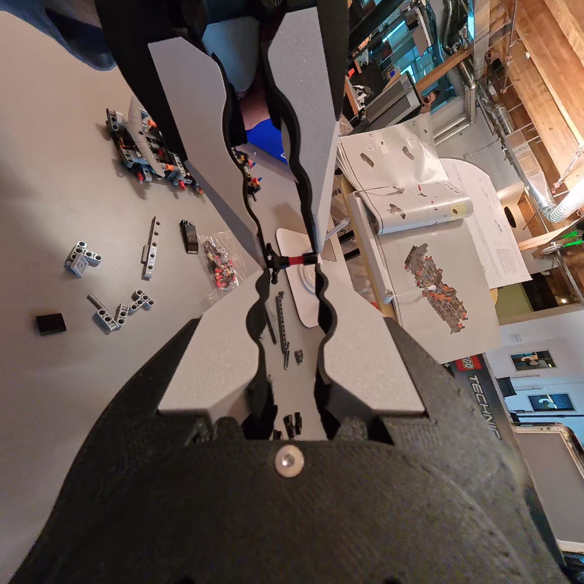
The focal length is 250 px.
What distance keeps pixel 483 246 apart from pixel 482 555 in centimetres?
57.5

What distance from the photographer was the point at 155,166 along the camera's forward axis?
0.30 metres

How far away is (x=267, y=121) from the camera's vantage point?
50.6cm

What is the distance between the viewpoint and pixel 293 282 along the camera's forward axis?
1.697 ft

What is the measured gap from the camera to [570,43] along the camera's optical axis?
379.5 cm

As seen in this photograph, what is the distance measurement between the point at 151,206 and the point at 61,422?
252 millimetres

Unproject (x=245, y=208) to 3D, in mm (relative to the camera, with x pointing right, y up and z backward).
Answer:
(-23, 41, -121)

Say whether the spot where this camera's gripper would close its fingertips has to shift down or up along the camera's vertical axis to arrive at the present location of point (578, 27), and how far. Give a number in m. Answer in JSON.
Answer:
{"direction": "up", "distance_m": 3.368}

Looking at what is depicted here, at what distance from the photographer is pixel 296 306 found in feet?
1.64

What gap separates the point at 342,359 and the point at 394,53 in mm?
7132

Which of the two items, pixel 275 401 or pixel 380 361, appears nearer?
pixel 380 361

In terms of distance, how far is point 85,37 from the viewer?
6.07 inches

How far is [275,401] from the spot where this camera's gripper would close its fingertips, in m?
0.30

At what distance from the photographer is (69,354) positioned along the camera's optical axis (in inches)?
8.54

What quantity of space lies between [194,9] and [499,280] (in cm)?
58.1

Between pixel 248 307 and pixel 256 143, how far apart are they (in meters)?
0.59

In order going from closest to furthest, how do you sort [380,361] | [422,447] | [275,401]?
[422,447] → [380,361] → [275,401]

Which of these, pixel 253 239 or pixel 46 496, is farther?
pixel 46 496

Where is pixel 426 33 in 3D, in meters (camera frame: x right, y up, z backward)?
(0.944, 1.818, -1.722)

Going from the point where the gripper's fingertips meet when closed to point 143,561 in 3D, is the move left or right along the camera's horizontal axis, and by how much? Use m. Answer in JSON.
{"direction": "left", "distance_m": 0.023}

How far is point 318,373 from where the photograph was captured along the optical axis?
2.91 inches

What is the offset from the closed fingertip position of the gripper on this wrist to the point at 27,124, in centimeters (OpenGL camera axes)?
(-26.6, 15.3, -9.4)

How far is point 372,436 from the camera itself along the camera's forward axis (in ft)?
0.21

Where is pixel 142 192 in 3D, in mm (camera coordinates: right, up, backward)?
(-195, 129, -319)

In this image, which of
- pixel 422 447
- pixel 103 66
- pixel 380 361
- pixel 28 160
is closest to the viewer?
pixel 422 447

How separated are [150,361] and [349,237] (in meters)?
2.35
